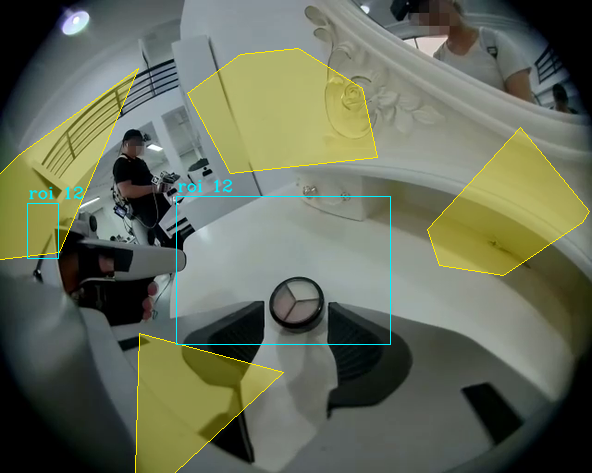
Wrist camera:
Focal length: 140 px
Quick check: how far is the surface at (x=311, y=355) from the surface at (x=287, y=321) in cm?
Approximately 3.4 cm
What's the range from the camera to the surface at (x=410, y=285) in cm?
Approximately 10.8 cm
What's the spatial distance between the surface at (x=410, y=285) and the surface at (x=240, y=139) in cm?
Approximately 114.7 cm
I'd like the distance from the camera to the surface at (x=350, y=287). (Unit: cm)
Approximately 12.8 cm
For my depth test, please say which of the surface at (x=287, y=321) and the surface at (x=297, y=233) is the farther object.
The surface at (x=297, y=233)
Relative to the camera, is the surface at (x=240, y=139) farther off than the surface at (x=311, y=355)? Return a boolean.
True
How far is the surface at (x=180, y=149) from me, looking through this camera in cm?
Approximately 257.4 cm
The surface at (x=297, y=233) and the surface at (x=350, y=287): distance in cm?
Approximately 11.9 cm
